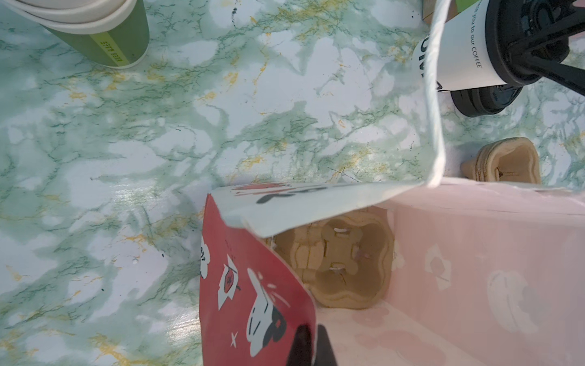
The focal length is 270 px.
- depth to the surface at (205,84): 0.31 m
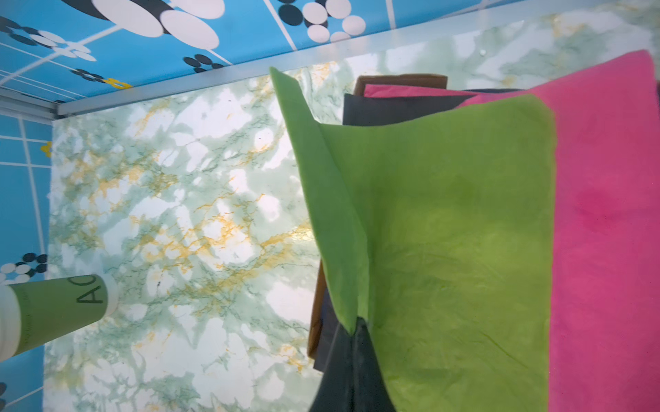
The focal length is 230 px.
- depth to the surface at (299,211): 0.25 m
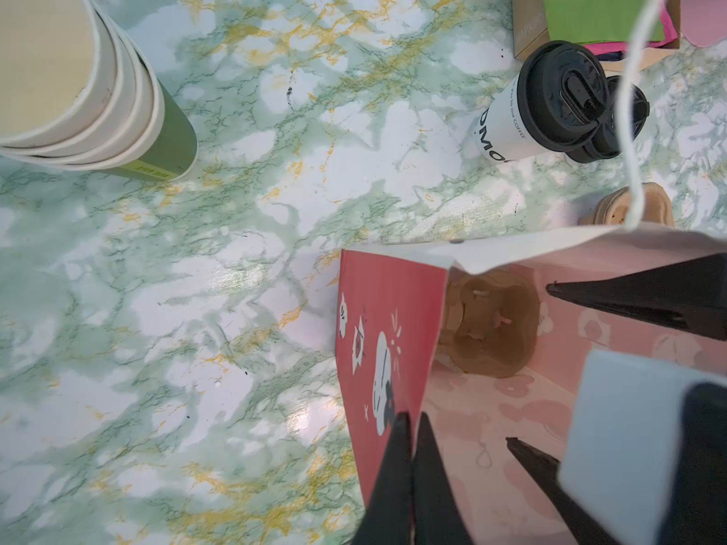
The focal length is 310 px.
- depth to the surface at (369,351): 0.16 m
